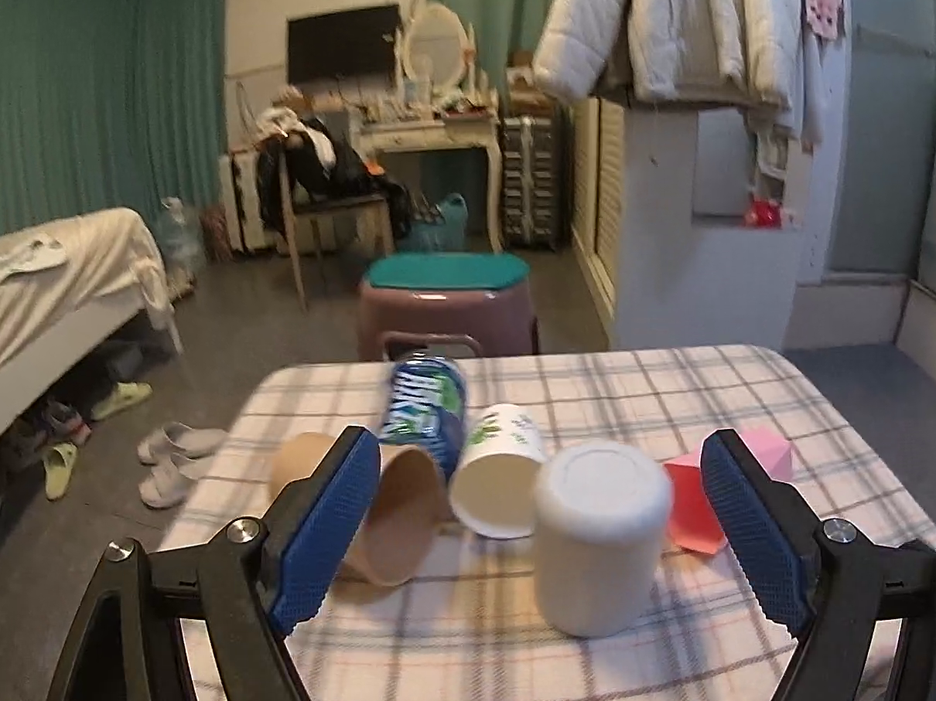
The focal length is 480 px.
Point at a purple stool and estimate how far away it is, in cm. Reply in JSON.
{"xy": [417, 298], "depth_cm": 81.7}
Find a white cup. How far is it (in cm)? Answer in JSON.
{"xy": [503, 455], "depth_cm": 27.5}
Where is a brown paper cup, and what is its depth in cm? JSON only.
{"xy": [395, 535], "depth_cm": 28.5}
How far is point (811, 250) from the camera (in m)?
1.40
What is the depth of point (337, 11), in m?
2.25
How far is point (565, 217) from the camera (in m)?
2.56
